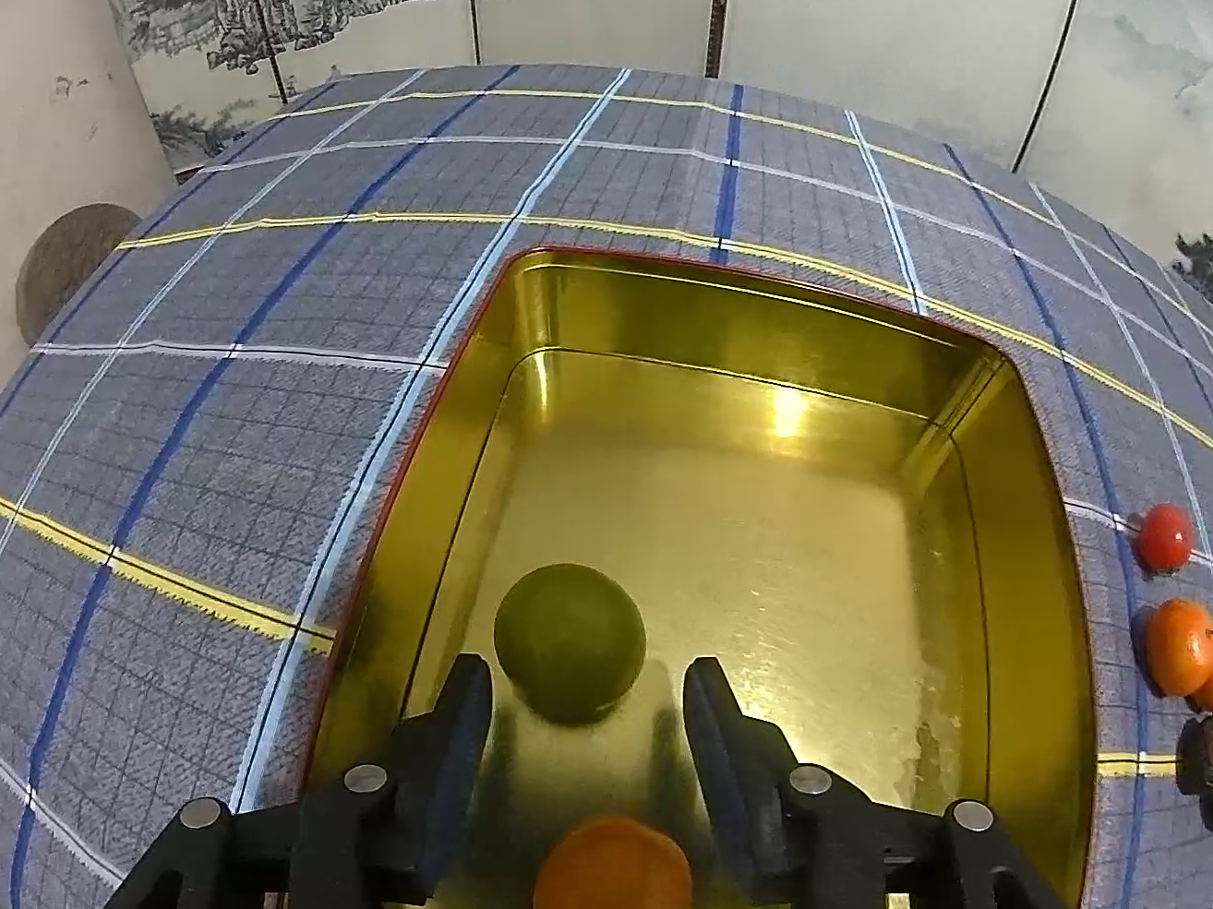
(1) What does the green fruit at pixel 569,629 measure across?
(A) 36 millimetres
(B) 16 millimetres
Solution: (A)
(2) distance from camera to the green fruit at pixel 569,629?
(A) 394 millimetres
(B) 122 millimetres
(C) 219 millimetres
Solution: (B)
